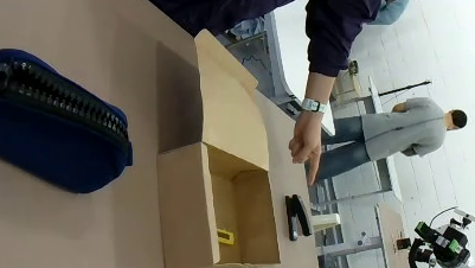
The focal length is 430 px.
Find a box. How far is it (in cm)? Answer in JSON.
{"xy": [192, 208], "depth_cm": 60.3}
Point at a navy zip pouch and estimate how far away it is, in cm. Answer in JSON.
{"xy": [13, 104], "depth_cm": 32.8}
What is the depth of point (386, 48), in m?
4.77
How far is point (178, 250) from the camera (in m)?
0.60
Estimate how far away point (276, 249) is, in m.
0.79
